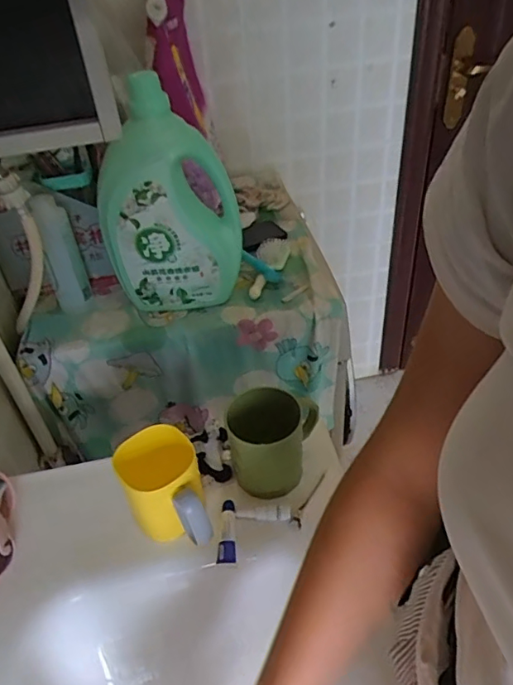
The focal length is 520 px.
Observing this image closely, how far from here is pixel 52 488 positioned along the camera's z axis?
0.633 meters

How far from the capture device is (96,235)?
944 mm

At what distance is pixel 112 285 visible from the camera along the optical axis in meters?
1.015

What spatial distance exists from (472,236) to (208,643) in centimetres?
51.3

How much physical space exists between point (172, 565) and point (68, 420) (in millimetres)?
468

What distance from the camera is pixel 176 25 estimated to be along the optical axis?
0.915 m

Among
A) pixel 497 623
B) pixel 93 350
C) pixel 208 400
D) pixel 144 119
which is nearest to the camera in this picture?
pixel 497 623

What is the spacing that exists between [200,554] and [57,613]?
6.12 inches

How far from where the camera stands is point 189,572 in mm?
566

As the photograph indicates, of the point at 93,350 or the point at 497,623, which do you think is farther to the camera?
the point at 93,350

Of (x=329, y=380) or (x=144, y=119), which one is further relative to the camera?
(x=329, y=380)

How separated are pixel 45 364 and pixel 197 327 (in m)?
0.259

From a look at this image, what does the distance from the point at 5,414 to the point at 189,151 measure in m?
0.530

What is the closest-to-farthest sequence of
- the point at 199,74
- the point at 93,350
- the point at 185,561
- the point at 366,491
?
1. the point at 366,491
2. the point at 185,561
3. the point at 93,350
4. the point at 199,74

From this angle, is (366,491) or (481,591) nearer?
(481,591)

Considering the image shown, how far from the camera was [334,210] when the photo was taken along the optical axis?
4.844 ft

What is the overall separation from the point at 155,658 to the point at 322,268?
68.0 cm

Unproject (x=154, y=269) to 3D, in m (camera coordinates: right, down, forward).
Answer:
(-0.169, -0.121, 0.867)

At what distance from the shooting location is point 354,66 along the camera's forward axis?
3.939ft

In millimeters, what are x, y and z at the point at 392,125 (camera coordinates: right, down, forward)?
(348, -554, 1338)

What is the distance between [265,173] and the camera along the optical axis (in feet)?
4.335

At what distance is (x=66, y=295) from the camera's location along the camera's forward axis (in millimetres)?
922

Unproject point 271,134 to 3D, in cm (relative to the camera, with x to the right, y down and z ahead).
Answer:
(3.7, -50.6, 127.4)
